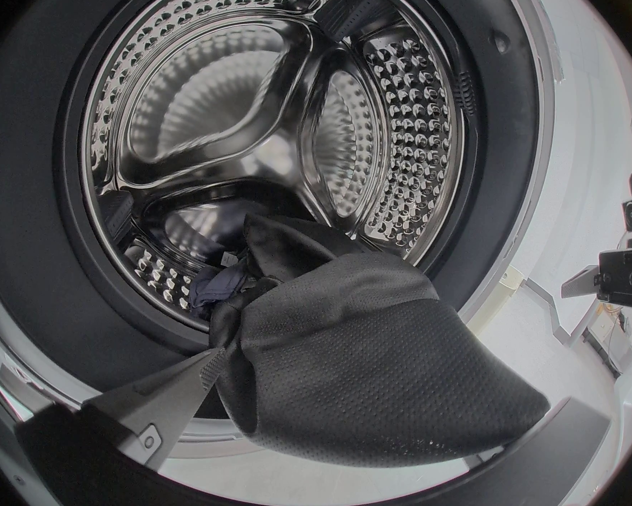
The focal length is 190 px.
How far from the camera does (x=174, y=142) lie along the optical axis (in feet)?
0.651

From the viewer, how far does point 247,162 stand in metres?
0.246

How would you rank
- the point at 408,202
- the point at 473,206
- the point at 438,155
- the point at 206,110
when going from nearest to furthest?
the point at 473,206 → the point at 206,110 → the point at 438,155 → the point at 408,202

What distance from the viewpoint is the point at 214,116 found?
0.668 ft

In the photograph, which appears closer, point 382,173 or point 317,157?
point 317,157

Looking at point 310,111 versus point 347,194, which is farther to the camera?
point 347,194

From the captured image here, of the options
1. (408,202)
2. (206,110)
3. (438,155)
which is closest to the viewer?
(206,110)

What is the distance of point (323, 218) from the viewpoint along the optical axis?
356mm

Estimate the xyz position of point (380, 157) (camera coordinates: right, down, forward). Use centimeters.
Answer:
(14.3, -21.0, 37.3)

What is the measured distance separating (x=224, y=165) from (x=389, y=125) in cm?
32.0

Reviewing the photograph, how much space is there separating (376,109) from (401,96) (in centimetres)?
7.1

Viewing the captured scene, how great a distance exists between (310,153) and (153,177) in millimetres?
245

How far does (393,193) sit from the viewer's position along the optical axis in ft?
1.218

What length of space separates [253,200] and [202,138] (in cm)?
12.3

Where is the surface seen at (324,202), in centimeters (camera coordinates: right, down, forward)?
(1.7, -9.6, 34.6)

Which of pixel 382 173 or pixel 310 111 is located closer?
pixel 310 111

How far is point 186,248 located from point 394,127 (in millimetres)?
456

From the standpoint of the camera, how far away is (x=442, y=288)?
0.175 metres

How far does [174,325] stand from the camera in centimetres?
9.6

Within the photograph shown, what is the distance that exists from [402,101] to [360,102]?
90mm

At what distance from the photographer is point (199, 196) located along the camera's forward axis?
0.827ft

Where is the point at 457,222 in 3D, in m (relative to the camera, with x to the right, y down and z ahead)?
(0.152, -0.033, 0.171)

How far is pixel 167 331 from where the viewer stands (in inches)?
3.54
